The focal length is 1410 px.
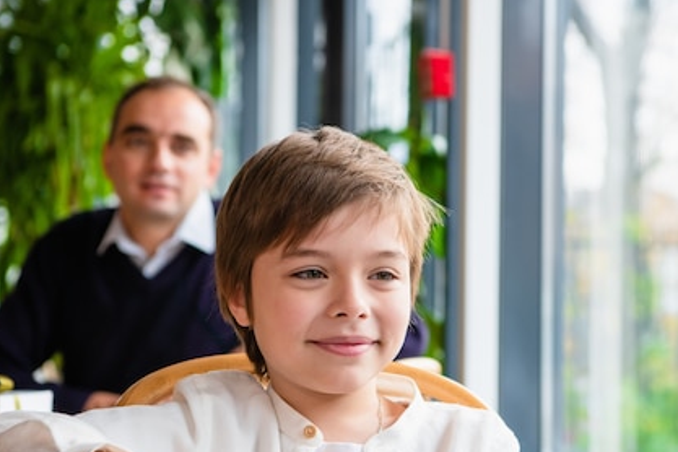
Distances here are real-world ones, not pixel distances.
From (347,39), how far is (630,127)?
200 cm

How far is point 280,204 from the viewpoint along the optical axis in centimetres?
149

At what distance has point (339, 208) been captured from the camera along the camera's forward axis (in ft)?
4.85

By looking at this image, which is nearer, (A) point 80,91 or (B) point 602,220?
(B) point 602,220

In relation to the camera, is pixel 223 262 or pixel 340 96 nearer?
pixel 223 262

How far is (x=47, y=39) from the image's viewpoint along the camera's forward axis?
5461 millimetres

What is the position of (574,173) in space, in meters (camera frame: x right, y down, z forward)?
(0.60, -0.14, 3.59)

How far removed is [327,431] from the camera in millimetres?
1512

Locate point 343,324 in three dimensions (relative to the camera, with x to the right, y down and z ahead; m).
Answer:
(0.00, 0.10, 1.44)

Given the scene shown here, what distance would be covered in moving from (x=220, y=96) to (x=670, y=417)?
3.53 metres

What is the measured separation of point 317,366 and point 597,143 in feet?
7.01

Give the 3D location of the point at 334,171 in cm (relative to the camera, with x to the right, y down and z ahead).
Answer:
(-1, -6, 150)

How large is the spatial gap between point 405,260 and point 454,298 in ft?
7.37

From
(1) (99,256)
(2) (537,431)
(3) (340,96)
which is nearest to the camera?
(1) (99,256)

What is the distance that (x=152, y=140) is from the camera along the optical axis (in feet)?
10.3

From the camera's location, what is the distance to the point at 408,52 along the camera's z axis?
14.5 feet

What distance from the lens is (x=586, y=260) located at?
3.51 meters

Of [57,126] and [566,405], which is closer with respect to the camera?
[566,405]

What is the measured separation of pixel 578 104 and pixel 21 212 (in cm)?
260

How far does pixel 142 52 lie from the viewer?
229 inches

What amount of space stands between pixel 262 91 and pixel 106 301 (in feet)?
11.1

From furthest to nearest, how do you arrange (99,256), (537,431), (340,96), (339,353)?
(340,96) → (537,431) → (99,256) → (339,353)

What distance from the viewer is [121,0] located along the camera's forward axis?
6163 millimetres
